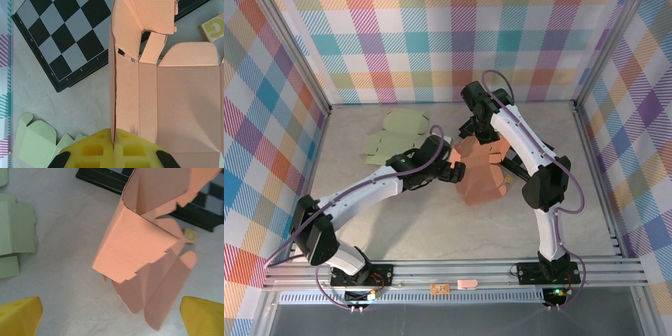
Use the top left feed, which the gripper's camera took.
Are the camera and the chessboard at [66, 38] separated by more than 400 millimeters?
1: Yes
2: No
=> 2: No
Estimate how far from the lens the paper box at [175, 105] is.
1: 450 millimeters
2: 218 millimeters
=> 2: 218 millimeters
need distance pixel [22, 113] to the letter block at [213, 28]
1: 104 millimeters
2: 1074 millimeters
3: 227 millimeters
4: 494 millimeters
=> 4: 494 millimeters
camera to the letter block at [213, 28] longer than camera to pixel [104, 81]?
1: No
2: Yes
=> 1: No
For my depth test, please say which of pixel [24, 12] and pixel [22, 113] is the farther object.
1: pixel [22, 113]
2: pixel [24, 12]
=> 1: pixel [22, 113]
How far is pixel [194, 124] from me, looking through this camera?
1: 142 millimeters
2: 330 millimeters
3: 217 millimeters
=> 3: 217 millimeters
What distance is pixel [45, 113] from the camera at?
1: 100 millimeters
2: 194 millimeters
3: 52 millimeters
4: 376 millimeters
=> 4: 376 millimeters
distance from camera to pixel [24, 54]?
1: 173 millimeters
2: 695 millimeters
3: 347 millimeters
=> 3: 347 millimeters
